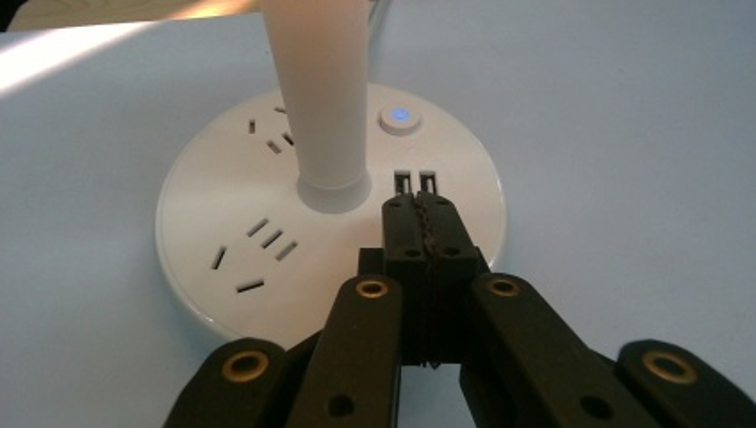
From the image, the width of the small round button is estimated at 1.5cm.
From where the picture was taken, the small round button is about 14.6cm away.
